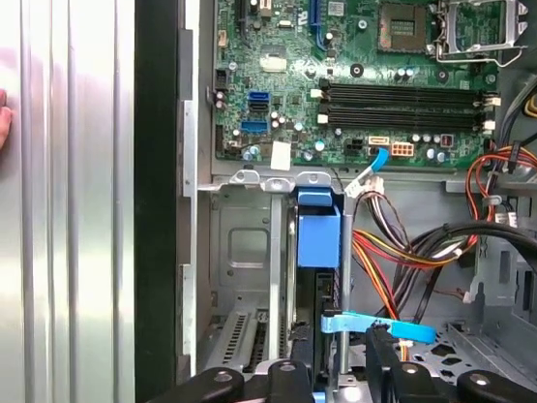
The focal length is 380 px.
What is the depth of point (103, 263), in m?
0.343
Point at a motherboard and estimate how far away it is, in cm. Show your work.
Pixel: (330, 73)
Opposite edges: (216, 67), (496, 67)
Span in pixels = 496 - 216 = 280 px
True span ≈ 24.4 cm
Distance = focal length · true span / span in pixels = 380 · 24.4 / 280 = 33.1 cm
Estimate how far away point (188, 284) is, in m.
0.181
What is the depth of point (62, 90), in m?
0.334
